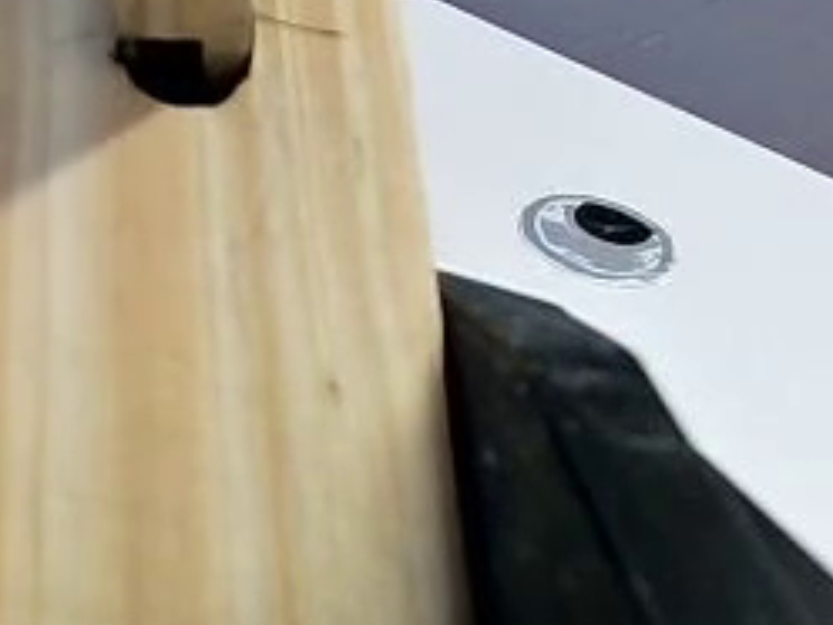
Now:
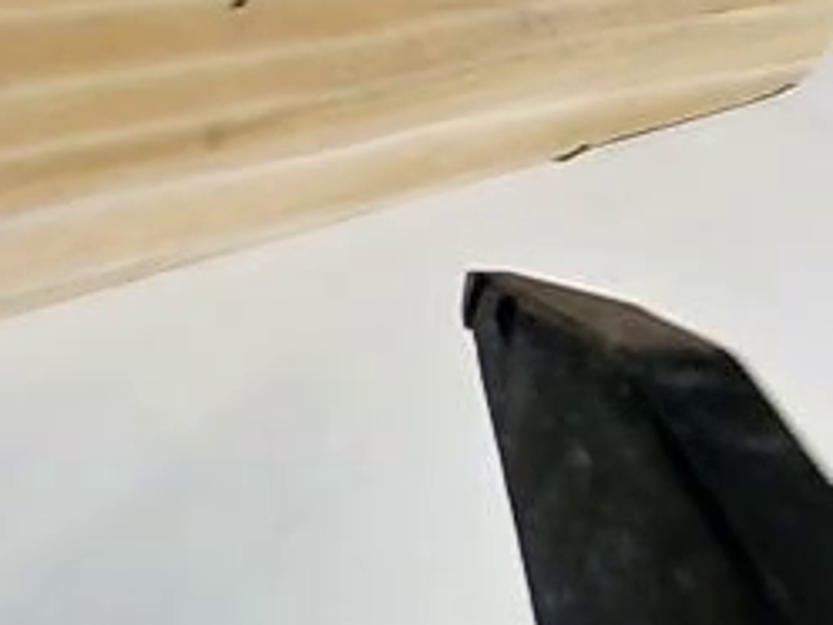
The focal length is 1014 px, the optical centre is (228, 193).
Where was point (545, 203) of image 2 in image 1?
out of view
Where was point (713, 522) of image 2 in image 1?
on the gripper
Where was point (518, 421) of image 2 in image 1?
on the gripper
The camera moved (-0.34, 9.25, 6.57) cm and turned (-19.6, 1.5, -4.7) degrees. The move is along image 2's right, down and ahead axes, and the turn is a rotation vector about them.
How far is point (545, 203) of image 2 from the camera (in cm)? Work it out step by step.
Same point in image 1: out of view, so can't triangulate
Estimated depth ≈ 17.7 cm
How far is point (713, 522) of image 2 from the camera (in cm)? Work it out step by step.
Same point in image 1: it moves with the camera, so can't triangulate
Estimated depth ≈ 6.0 cm
